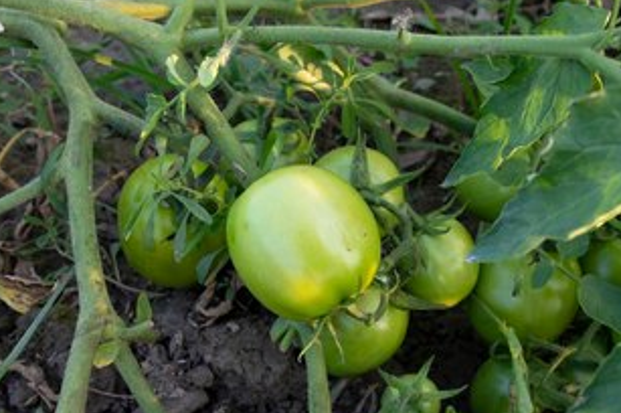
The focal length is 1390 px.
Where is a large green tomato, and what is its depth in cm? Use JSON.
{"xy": [304, 241], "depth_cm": 54.9}
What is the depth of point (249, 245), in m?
0.560
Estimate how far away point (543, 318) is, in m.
0.633
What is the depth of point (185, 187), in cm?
60.2
